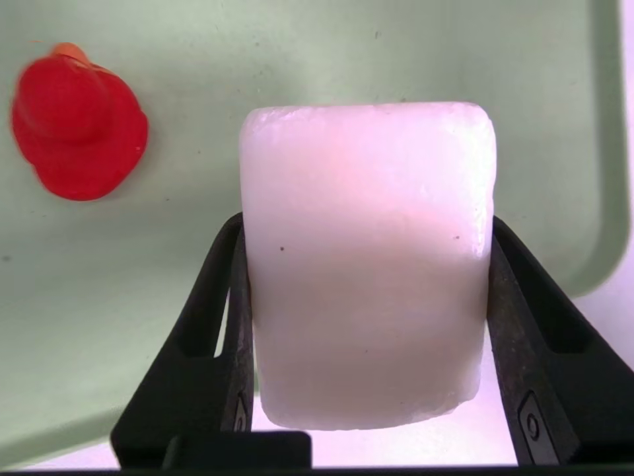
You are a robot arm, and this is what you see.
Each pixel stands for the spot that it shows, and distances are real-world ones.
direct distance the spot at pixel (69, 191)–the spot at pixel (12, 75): 5.4 centimetres
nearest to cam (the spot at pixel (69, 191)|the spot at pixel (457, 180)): the spot at pixel (457, 180)
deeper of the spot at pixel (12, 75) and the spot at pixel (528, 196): the spot at pixel (528, 196)
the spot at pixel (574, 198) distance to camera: 22.0 centimetres
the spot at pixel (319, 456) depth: 22.4 centimetres
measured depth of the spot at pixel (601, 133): 21.4 centimetres
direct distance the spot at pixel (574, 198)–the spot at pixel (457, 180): 16.2 centimetres
